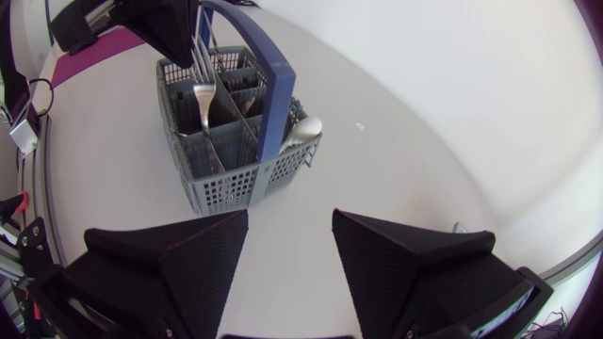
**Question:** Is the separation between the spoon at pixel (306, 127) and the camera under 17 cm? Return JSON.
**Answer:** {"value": false}

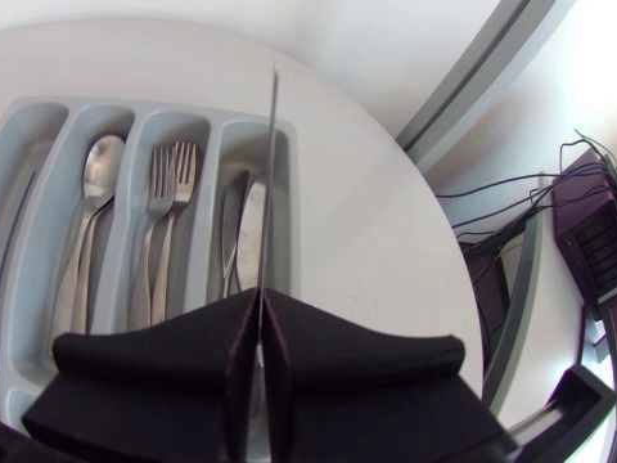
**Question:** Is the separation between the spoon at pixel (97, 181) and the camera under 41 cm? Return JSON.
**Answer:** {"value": true}

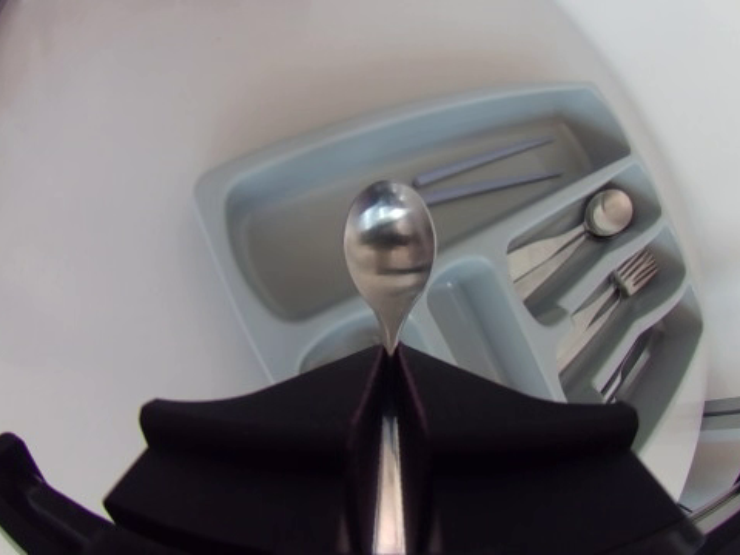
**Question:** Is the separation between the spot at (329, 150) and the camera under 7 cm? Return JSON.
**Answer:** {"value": false}

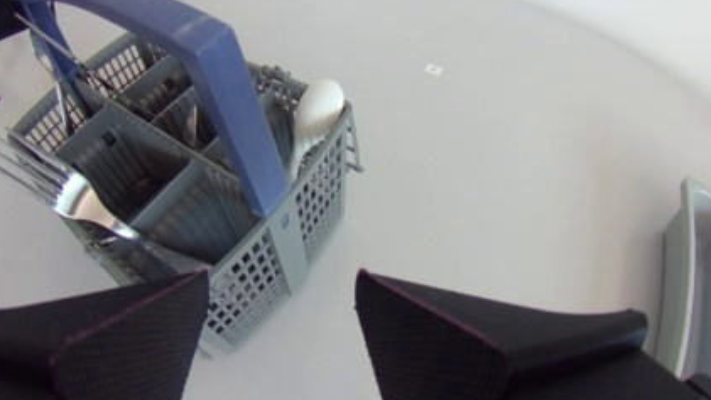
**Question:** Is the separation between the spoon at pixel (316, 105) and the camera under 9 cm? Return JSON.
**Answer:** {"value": false}

